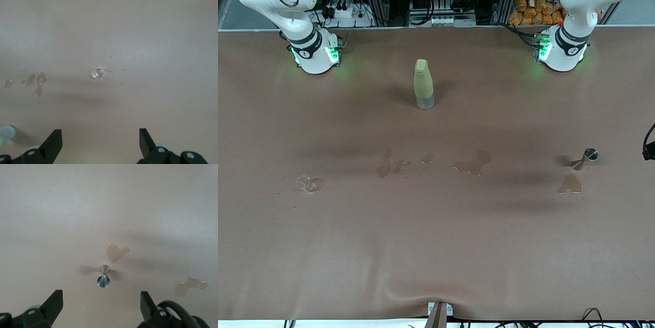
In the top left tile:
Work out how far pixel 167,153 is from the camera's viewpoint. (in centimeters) Approx. 10.1cm.
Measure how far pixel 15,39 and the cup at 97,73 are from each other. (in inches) Approx. 16.5in.
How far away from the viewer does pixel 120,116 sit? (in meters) Approx. 0.652m.
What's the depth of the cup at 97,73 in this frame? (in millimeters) Approx. 625mm.
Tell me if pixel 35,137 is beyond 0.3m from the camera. Yep.
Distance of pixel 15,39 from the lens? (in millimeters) Approx. 612mm.
